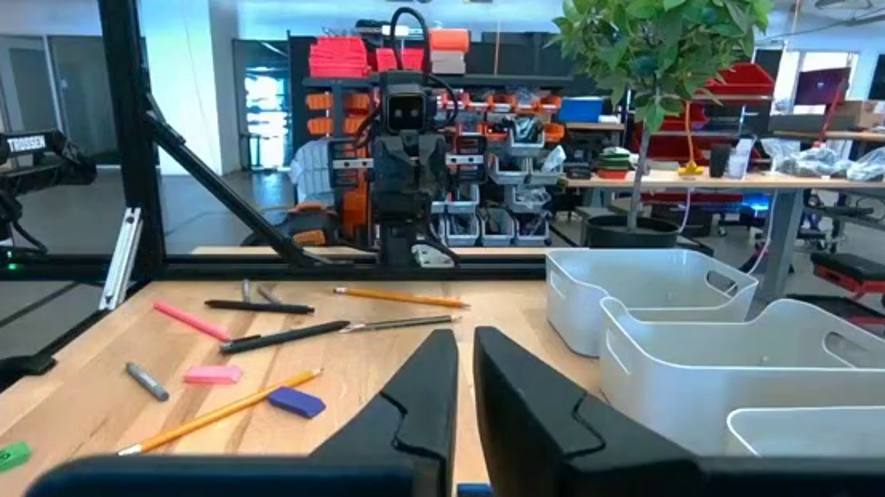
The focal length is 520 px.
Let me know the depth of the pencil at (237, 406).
Approximately 0.440 m.
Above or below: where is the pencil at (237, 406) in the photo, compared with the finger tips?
Below.
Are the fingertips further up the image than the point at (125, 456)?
Yes.
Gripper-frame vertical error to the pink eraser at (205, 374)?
0.220 m down.
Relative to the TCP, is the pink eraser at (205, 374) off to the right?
No.
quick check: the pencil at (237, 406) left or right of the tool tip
Left.
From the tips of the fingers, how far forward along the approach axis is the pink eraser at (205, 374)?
Approximately 0.326 m.
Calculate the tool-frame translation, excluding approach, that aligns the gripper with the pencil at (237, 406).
0.159 m left and 0.216 m down.
